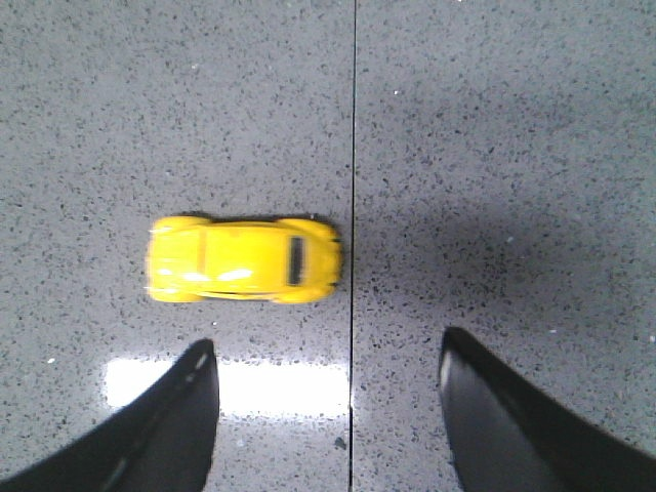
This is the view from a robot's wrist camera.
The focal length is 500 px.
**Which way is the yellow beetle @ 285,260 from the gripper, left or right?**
It's left for the yellow beetle @ 285,260.

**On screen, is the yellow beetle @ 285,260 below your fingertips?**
No.

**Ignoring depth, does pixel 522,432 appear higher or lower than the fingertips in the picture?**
In the picture, pixel 522,432 appears lower than the fingertips.

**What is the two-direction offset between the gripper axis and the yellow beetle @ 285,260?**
Shift 1.0 inches left and 1.4 inches down.

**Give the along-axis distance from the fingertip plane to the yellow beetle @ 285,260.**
5.8 inches along the approach axis.

